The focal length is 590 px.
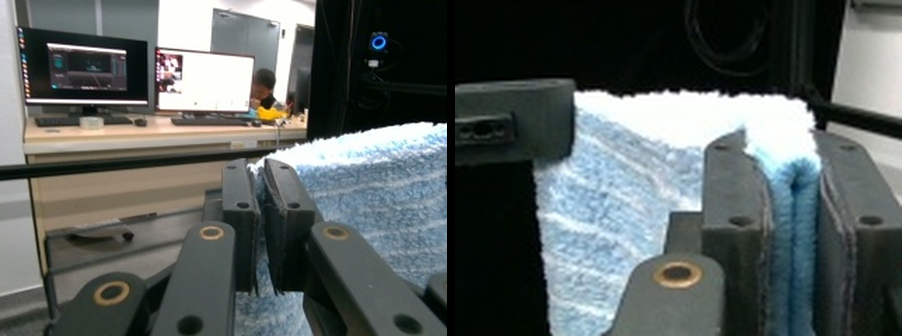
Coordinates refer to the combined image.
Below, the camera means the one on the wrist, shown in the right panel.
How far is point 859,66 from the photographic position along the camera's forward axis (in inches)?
62.41

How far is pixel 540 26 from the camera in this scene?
1.206m

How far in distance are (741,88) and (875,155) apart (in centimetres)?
44.7

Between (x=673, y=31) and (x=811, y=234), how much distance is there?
1.336 meters

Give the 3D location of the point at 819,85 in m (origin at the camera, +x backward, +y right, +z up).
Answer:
(-1.426, 0.349, 0.204)

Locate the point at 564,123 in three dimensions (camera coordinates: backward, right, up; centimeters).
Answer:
(-19.5, -3.7, 1.5)

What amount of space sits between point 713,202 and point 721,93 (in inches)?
56.48

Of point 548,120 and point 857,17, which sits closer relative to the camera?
point 548,120

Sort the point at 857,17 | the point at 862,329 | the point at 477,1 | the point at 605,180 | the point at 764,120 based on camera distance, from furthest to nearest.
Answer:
the point at 857,17 → the point at 477,1 → the point at 605,180 → the point at 764,120 → the point at 862,329

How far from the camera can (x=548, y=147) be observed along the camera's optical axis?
197mm

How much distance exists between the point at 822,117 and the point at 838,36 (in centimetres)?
19.6

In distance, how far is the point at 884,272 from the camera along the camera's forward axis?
76 millimetres

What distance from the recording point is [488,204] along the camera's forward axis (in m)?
1.302

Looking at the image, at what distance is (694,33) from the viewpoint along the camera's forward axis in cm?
140.5

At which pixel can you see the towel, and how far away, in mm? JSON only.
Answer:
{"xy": [621, 199], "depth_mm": 180}

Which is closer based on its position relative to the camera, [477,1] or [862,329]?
[862,329]

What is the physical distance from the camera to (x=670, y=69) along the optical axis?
1.420 meters

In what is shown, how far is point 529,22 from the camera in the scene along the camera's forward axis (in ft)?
3.912
